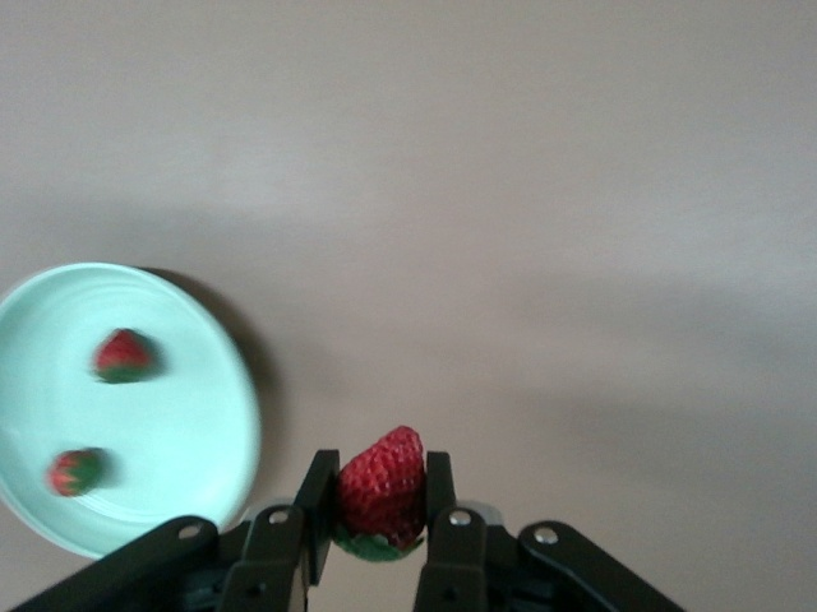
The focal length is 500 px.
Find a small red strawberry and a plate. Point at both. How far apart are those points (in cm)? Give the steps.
Small red strawberry: pixel (123, 360), depth ~ 30.4 cm
Plate: pixel (176, 432), depth ~ 32.6 cm
Offset in the image plane ~ 5.5 cm
Depth offset = 32.6 - 30.4 = 2.2 cm
Total distance = sqrt(offset in the image plane**2 + depth offset**2) = sqrt(5.5**2 + 2.2**2) = 5.9 cm
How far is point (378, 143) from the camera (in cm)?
29.0
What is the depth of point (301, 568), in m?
0.101
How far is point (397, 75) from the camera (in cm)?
28.3
